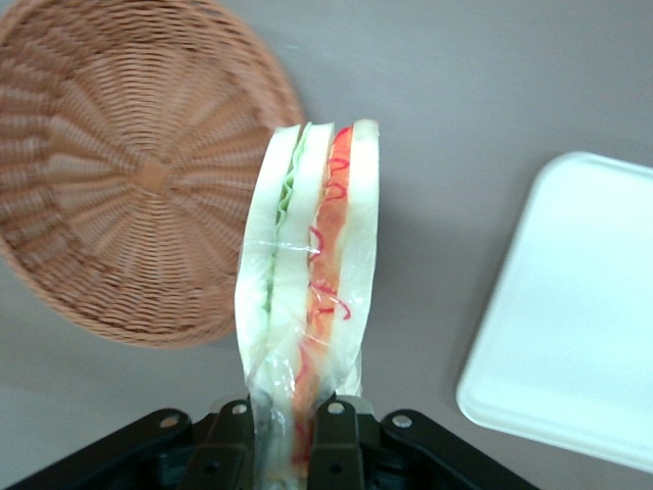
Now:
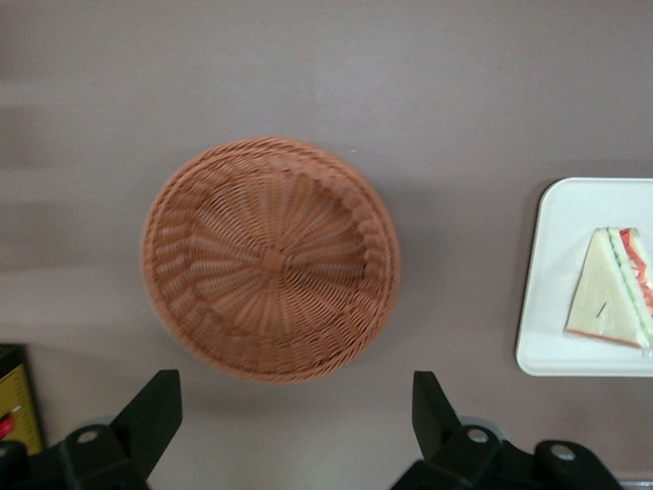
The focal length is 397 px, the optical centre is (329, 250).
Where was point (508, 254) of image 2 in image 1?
[475, 246]
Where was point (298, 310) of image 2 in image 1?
[176, 253]
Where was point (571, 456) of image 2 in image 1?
on the gripper
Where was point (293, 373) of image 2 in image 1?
[143, 333]
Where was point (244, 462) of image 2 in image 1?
[83, 440]
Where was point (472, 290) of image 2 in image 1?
[417, 285]
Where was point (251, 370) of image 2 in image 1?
[90, 314]
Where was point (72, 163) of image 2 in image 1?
out of view
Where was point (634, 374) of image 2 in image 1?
[613, 457]
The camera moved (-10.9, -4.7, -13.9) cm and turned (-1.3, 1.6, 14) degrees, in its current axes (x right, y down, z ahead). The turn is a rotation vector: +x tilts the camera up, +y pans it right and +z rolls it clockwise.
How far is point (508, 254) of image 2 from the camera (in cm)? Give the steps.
Same point in image 1: (475, 246)
Lens distortion: small
Corrected for the turn = (475, 246) rotated by (1.3, -1.6, -14) degrees = (457, 204)
Disparity in x = 457 - 508 = -51 px
Pixels from centre = 457 - 329 = 128 px
Depth = (focal length * move right - pixels from centre * move ahead) / disparity = (397 * (-10.9) - 128 * (-13.9)) / (-51) = (-4327.3 - (-1779.2)) / (-51) = -2548.1 / (-51) = 50.0 cm
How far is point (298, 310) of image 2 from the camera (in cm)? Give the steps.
Same point in image 1: (176, 253)
Lens distortion: small
Corrected for the turn = (176, 253) rotated by (1.3, -1.6, -14) degrees = (168, 283)
Disparity in x = 168 - 298 = -130 px
Pixels from centre = 168 - 329 = -161 px
Depth = (focal length * move right - pixels from centre * move ahead) / disparity = (397 * (-10.9) - (-161) * (-13.9)) / (-130) = (-4327.3 - 2237.9) / (-130) = -6565.2 / (-130) = 50.5 cm
